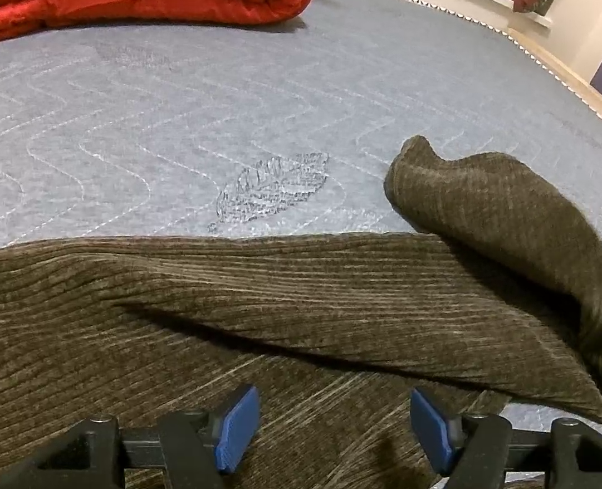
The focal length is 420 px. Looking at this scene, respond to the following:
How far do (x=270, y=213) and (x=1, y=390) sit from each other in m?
0.232

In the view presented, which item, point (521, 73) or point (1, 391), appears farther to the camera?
point (521, 73)

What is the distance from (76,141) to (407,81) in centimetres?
48.2

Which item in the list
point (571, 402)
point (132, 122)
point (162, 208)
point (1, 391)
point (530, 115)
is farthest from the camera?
point (530, 115)

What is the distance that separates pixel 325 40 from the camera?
2.168ft

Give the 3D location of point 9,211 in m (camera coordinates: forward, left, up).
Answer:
(0.272, 0.232, 0.035)

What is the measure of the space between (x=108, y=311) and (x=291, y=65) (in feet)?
1.489

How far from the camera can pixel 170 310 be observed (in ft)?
0.679

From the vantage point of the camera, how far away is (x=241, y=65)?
0.517 meters

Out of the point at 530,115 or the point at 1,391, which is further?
the point at 530,115

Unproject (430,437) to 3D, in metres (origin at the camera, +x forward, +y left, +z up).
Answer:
(0.103, -0.036, -0.053)

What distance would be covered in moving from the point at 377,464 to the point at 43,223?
0.282 metres

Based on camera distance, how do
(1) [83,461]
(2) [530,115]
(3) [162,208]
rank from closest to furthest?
(1) [83,461] < (3) [162,208] < (2) [530,115]

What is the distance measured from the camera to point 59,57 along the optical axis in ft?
1.535

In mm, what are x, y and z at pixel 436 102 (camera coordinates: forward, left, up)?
(579, -198, 219)

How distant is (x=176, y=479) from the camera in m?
0.068

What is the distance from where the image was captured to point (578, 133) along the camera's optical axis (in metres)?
0.717

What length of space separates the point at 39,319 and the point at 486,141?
55.8 cm

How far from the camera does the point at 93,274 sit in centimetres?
20.4

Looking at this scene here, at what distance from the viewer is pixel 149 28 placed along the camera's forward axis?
57.0 centimetres

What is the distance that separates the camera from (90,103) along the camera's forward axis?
1.294 ft

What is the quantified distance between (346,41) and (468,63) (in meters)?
0.297

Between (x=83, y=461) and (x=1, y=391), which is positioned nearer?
(x=83, y=461)
